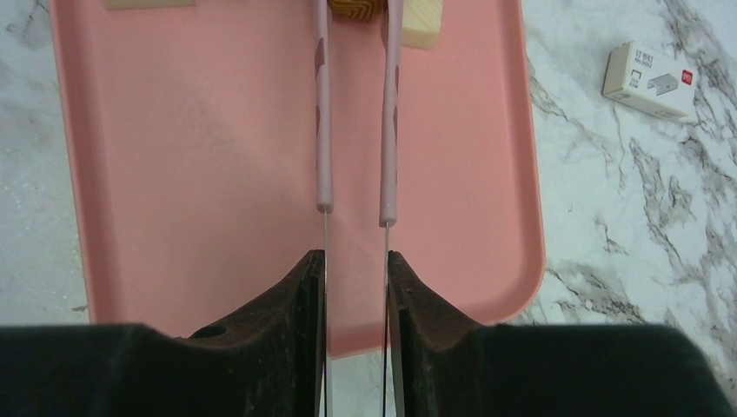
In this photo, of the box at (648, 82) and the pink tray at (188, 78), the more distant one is the box.
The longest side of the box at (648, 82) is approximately 2 inches.
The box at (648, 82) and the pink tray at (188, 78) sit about 10 inches from each other.
